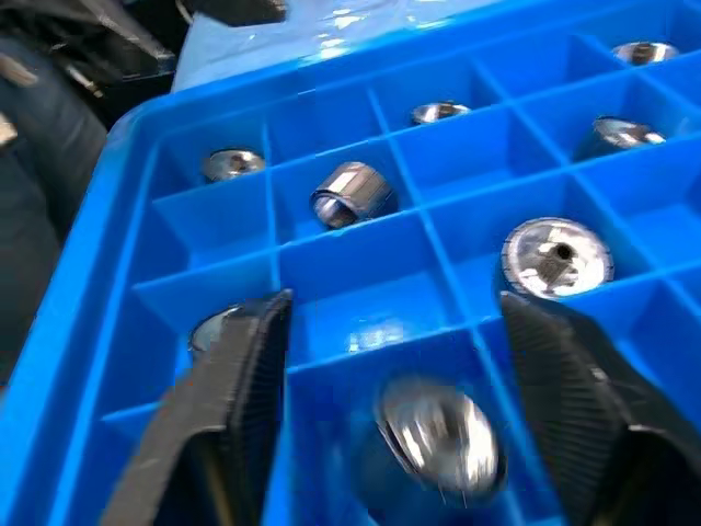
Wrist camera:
So how far away from us is pixel (x=680, y=138) in this picture?
[a] 14.9 cm
[b] 24.4 cm
[a] 14.9 cm
What's the depth to the blurred roller seen at (x=438, y=437)?
[a] 9.9 cm
[b] 4.9 cm
[a] 9.9 cm
Need depth of pixel (x=394, y=454) from the camera.
[a] 6.7 cm
[b] 10.0 cm
[b] 10.0 cm
the depth at pixel (x=342, y=128)?
[a] 10.0 cm
[b] 21.1 cm
[c] 4.8 cm
[d] 2.3 cm
[b] 21.1 cm
Does pixel (x=167, y=113) appear closer to the camera than pixel (x=635, y=289) in this picture?
[a] No
[b] Yes
[a] No
What's the straight distance from pixel (x=516, y=153) over to the blurred roller seen at (x=438, y=437)?
[a] 13.2 cm
[b] 23.9 cm
[a] 13.2 cm
i need the depth for pixel (x=409, y=143)
[a] 17.9 cm
[b] 27.1 cm
[a] 17.9 cm
Please tell me the depth of pixel (x=516, y=153) as seen from the camera.
[a] 28.9 cm
[b] 18.3 cm
[b] 18.3 cm
